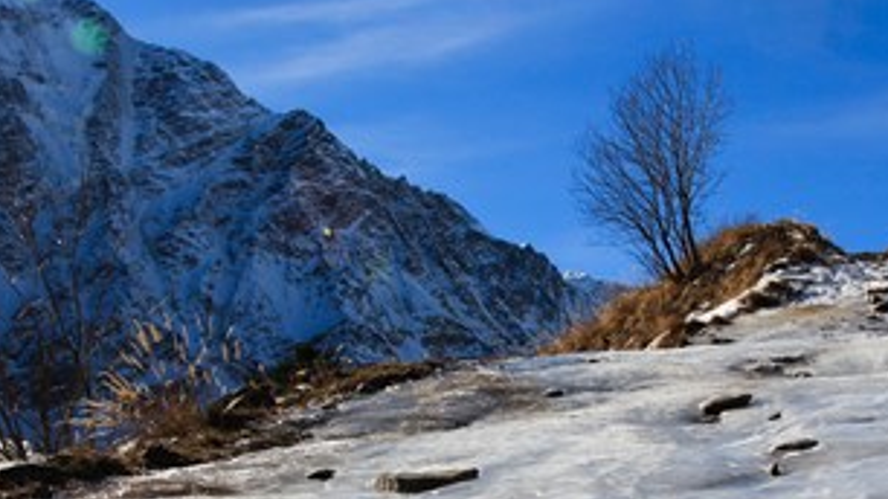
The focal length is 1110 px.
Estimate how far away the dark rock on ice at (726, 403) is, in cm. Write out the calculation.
Edge pixels: (699, 413), (753, 394)
Actual size ≈ 40.9 cm
Apparent size = √((753 − 699)² + (413 − 394)²) = 57 px
Distance from the camera = focal length × actual size / apparent size = 1110 × 40.9 / 57 = 796.5 cm
